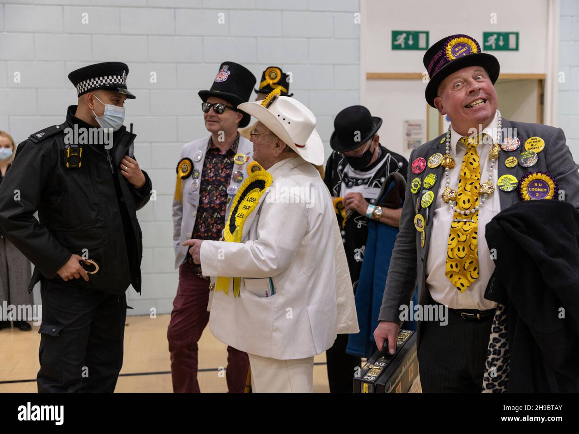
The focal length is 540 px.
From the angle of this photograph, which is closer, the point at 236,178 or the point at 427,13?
the point at 236,178

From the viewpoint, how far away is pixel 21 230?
230cm

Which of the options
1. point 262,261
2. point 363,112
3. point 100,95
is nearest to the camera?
point 262,261

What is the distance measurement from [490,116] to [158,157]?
12.9 ft

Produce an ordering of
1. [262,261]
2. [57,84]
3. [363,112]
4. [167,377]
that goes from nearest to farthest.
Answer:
[262,261] < [363,112] < [167,377] < [57,84]

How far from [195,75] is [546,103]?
357 cm

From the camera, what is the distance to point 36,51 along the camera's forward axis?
498 cm

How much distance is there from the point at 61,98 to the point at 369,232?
354cm

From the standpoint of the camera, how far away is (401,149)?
5499 millimetres

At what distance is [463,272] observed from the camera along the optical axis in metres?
1.79

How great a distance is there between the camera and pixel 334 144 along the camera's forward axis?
10.4 feet

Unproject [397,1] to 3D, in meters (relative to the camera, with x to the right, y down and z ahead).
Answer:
(1.06, -2.12, 5.35)

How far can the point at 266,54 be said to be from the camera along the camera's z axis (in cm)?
524

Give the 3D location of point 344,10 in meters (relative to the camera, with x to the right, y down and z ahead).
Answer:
(0.53, -2.01, 5.28)

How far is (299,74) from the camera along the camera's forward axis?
5312mm

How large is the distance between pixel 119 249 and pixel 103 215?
17cm

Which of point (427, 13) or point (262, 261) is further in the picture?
point (427, 13)

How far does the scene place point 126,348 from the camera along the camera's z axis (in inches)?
172

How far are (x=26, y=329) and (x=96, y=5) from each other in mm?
2997

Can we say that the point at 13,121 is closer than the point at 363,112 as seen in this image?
No

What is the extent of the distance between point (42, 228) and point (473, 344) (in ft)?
5.91

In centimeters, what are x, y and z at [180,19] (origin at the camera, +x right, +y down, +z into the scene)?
(-102, -185, 510)

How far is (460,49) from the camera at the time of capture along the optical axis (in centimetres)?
189
